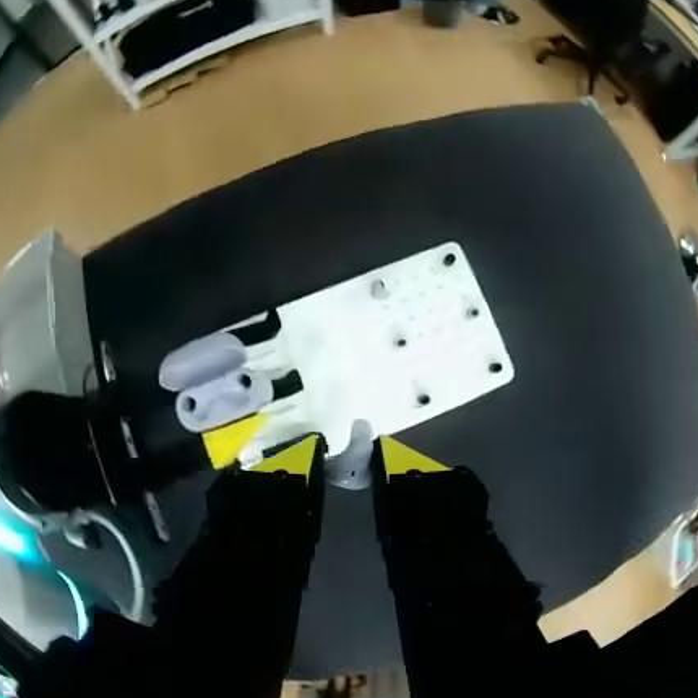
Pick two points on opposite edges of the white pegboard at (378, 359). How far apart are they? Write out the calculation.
Actual span ≈ 15.8 cm
Edge pixels: (348, 282), (405, 429)
Apparent span = √((405 - 348)² + (429 - 282)²) = 158 px
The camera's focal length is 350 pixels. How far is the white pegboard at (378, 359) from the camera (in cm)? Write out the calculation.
Depth = focal length × actual span / apparent span = 350 × 15.8 / 158 = 35.0 cm
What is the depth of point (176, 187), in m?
1.250
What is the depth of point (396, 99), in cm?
127.9
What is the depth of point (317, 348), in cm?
33.9
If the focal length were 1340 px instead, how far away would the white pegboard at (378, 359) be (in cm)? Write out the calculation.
Depth = focal length × actual span / apparent span = 1340 × 15.8 / 158 = 134.0 cm
